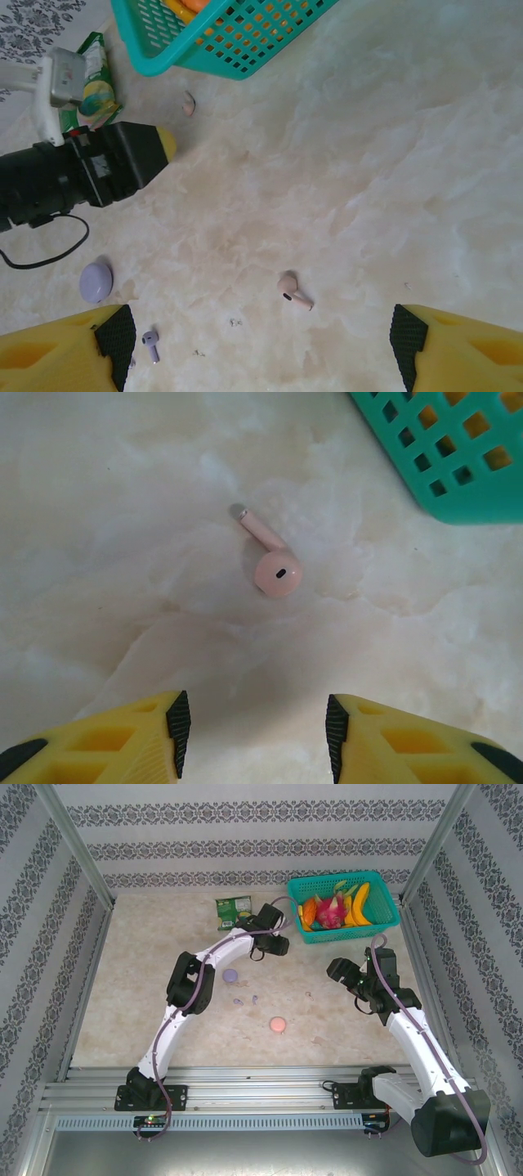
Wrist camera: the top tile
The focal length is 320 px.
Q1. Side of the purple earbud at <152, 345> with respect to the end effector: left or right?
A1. My answer: left.

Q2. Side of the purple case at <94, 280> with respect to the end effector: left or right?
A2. My answer: left.

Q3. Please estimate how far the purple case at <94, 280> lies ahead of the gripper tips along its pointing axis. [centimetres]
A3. About 23 centimetres along the axis.

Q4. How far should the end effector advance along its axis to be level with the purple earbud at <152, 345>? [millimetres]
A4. Estimated 165 millimetres.

